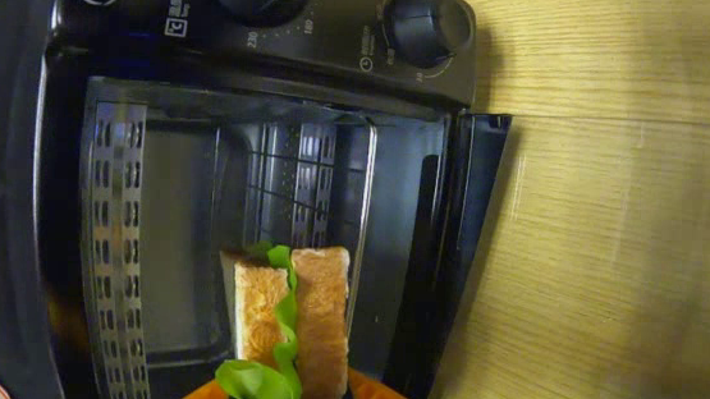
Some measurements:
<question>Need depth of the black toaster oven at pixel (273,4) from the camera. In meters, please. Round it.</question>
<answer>Roughly 0.10 meters</answer>
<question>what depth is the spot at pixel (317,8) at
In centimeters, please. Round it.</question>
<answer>Roughly 12 centimeters</answer>
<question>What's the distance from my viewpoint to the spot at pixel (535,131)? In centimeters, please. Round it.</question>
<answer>Roughly 18 centimeters</answer>
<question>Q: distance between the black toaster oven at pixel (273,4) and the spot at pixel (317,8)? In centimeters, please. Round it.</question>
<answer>Roughly 2 centimeters</answer>
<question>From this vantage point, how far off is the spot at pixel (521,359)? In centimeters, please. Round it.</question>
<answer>Roughly 18 centimeters</answer>
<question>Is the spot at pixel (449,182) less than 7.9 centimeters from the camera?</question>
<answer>No</answer>
